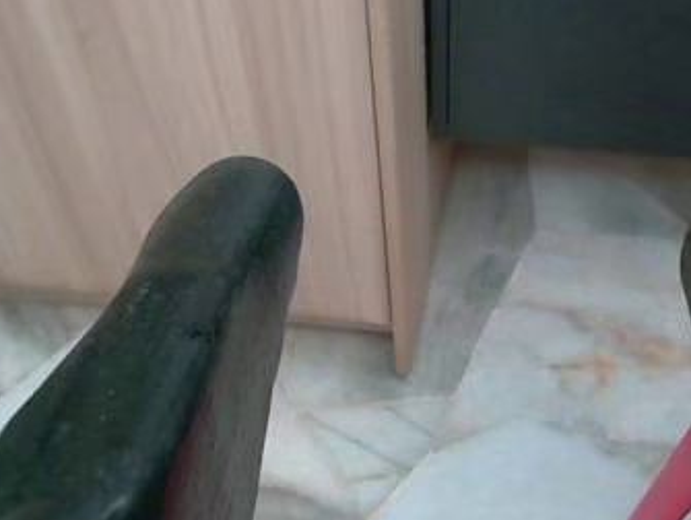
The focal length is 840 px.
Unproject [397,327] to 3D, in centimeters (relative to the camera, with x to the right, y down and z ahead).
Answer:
(5.7, 7.1, 91.4)

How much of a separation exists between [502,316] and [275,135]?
16.48 inches

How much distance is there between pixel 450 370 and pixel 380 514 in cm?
19.2

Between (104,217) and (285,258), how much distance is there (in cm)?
81.9

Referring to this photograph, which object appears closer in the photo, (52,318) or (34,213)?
(34,213)

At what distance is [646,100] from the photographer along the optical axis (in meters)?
0.835

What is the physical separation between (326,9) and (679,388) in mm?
599

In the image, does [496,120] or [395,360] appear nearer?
[496,120]

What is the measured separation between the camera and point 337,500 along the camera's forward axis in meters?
0.887

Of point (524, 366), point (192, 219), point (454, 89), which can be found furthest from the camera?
point (524, 366)

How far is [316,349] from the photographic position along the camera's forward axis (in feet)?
3.349

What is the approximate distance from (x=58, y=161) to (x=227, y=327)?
816mm

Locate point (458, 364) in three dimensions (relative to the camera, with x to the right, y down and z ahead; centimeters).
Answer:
(13.4, 12.1, 98.9)

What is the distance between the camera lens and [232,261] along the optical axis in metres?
0.081

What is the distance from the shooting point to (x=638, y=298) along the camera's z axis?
1035 mm

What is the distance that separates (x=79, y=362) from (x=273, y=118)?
0.687 meters

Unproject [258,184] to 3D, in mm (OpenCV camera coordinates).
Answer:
(-10, -9, 99)

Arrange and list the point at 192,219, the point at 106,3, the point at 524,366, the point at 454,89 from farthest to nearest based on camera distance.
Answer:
the point at 524,366, the point at 454,89, the point at 106,3, the point at 192,219

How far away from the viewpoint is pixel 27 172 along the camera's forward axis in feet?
2.824

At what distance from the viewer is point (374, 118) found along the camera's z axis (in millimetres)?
718

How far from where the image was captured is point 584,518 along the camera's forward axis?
0.846 m

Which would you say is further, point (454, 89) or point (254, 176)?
point (454, 89)

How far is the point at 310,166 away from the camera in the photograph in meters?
0.774
